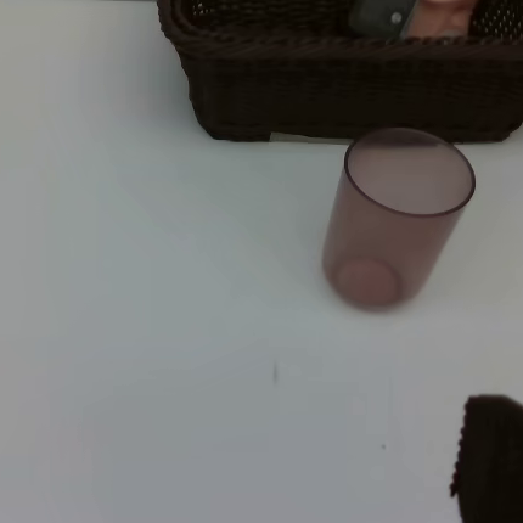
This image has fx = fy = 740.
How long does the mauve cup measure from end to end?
The true length of the mauve cup, not its pixel size, is 0.102 m.
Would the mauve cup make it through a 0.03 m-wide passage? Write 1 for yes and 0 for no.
0
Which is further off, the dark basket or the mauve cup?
Comparing how far the dark basket and the mauve cup are from the camera, the farther is the dark basket.
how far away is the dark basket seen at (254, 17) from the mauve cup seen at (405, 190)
In the real scene, the mauve cup seen at (405, 190) and the dark basket seen at (254, 17) are separated by 0.275 m, point to point.
